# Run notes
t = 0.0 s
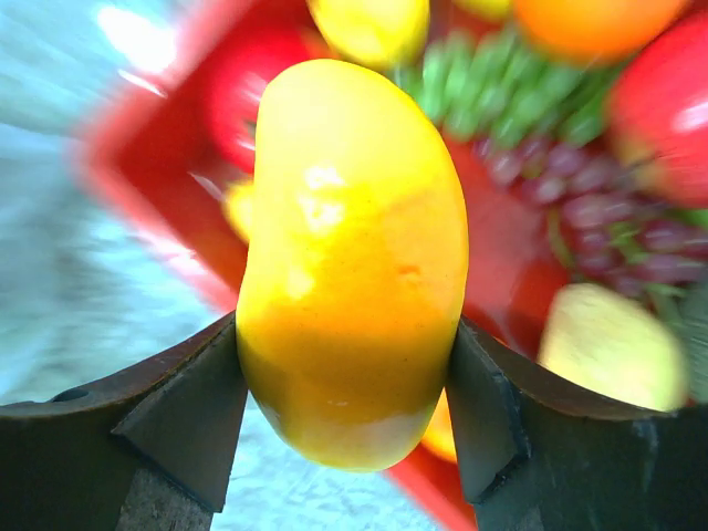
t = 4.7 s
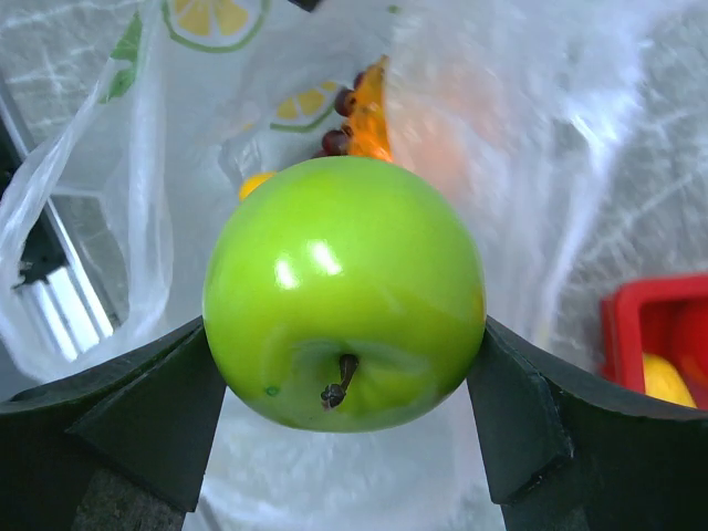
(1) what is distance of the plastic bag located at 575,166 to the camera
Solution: 359 millimeters.
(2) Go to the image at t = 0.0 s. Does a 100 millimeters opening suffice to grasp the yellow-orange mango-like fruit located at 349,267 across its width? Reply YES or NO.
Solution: YES.
